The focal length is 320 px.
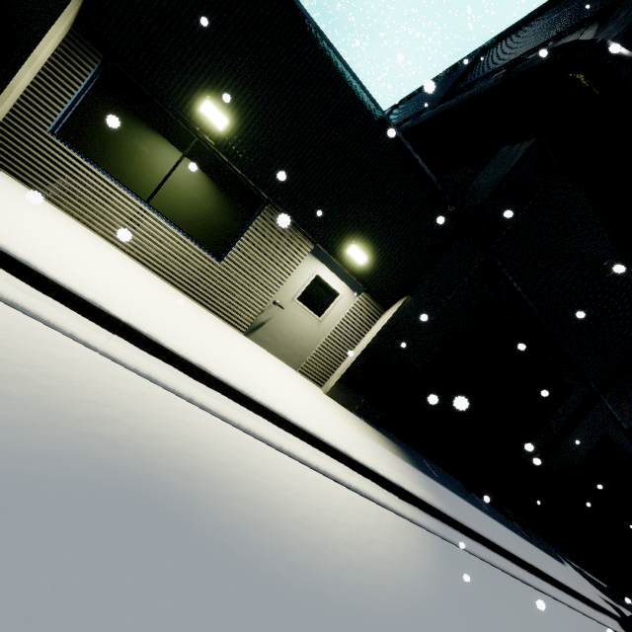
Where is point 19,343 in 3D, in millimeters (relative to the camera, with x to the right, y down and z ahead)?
(-2351, 215, 2504)

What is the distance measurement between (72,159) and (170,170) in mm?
1383

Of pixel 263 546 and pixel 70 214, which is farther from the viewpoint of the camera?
pixel 70 214

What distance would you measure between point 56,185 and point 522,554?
1185 centimetres

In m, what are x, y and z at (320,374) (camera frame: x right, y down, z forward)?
(0.10, 1.34, 7.20)

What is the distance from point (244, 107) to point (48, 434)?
5.44 metres

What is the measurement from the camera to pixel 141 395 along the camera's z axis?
300 centimetres

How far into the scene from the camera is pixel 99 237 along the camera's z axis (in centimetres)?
527

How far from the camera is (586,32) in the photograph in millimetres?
8695

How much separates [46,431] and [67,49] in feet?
18.1

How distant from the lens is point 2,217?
346 centimetres

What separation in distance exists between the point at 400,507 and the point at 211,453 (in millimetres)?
3589

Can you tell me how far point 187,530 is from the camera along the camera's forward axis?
84.4 inches

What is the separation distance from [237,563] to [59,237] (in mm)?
4329

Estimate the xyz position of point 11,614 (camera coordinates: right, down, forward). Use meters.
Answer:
(-1.23, 1.20, 1.27)

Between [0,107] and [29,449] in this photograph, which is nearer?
[29,449]

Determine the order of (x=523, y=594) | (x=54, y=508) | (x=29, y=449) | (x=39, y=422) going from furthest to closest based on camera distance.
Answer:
(x=523, y=594) → (x=39, y=422) → (x=29, y=449) → (x=54, y=508)

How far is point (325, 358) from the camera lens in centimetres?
712

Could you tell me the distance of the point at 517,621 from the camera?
468 centimetres

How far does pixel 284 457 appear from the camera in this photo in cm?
395

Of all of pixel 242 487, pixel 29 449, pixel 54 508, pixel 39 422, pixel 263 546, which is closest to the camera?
pixel 54 508

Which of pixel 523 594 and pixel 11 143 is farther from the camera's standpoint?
pixel 523 594

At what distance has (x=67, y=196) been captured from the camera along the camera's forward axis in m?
5.01
